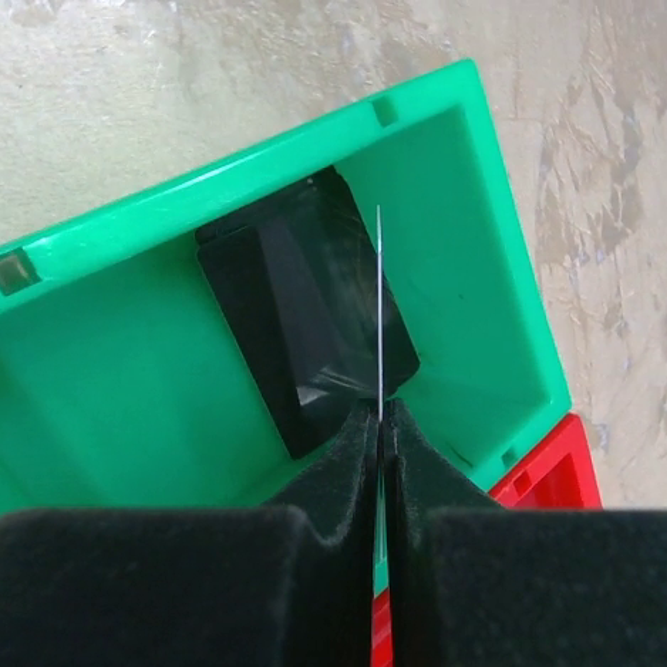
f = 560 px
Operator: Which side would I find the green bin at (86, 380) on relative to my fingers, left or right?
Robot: Left.
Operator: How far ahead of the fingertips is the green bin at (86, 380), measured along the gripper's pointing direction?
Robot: 21 millimeters more.
